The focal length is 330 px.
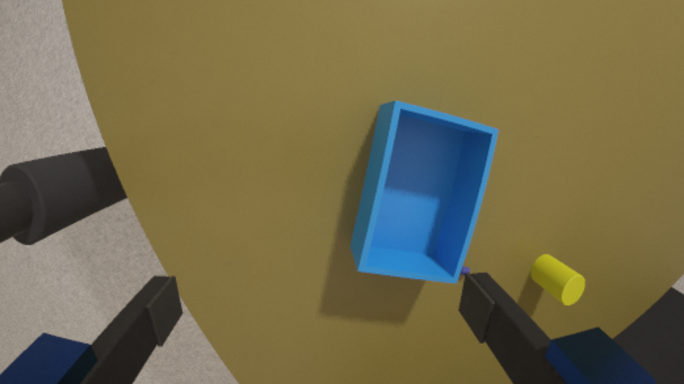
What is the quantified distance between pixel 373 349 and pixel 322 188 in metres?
0.176

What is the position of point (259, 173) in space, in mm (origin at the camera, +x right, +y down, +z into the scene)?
(-68, -15, 268)

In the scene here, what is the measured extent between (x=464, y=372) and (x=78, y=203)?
493 millimetres

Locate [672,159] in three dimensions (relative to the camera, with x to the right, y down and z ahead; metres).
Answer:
(0.481, -0.054, 0.310)

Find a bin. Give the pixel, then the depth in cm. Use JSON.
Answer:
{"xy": [422, 193], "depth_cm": 28.0}

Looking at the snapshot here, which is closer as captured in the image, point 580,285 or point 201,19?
point 201,19

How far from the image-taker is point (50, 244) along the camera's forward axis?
3.746 ft

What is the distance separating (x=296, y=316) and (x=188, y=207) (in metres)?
0.142

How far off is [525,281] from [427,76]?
9.32 inches

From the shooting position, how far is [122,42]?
0.758 ft

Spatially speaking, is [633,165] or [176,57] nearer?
[176,57]

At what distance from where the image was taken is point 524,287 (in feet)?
1.039

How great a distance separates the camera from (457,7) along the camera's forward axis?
25.3cm

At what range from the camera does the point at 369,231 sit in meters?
0.233

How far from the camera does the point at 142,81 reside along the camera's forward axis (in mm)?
241

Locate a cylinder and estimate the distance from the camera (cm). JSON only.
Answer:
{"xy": [558, 279], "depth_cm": 26.8}

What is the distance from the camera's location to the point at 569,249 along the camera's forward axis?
0.314 meters

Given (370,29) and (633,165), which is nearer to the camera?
(370,29)

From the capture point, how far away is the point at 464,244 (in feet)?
0.795
